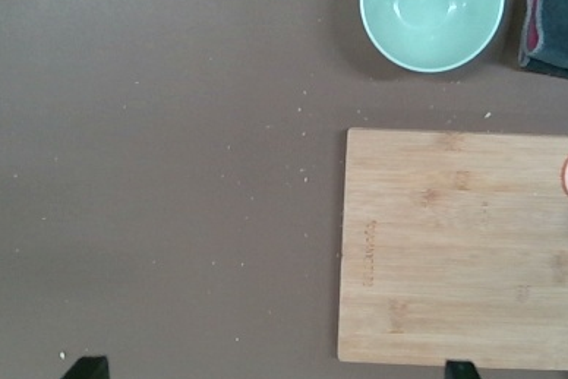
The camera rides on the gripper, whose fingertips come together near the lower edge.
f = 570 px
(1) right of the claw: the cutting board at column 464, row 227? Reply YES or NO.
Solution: YES
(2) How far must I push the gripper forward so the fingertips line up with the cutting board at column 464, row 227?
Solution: 0.374 meters
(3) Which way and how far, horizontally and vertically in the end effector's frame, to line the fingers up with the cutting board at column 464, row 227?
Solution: right by 0.153 meters; down by 0.041 meters
